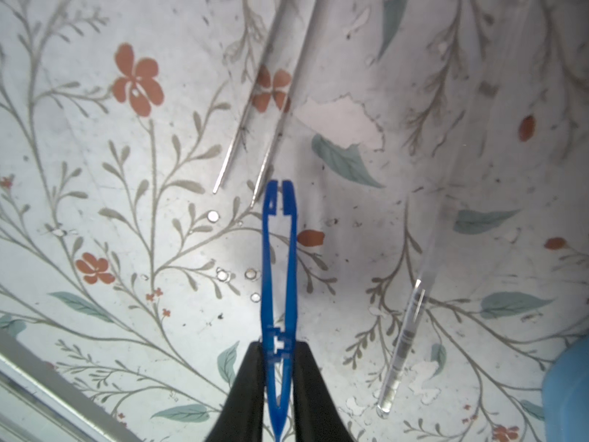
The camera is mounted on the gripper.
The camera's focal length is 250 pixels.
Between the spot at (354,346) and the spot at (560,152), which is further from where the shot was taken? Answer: the spot at (354,346)
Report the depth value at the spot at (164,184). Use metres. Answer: 0.093 m
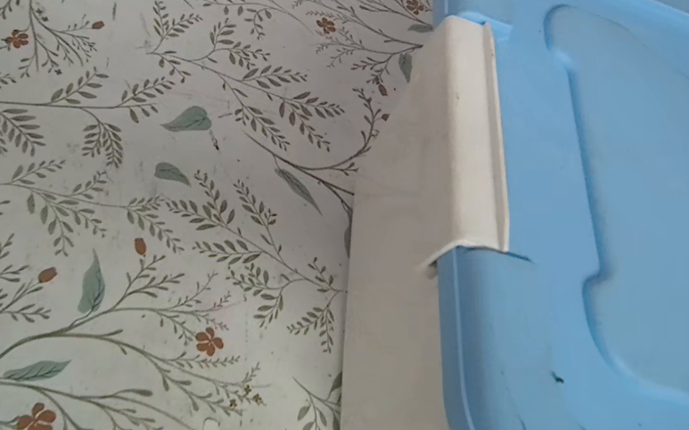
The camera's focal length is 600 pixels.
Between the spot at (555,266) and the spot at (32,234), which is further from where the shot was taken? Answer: the spot at (32,234)
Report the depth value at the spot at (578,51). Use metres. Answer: 0.259 m
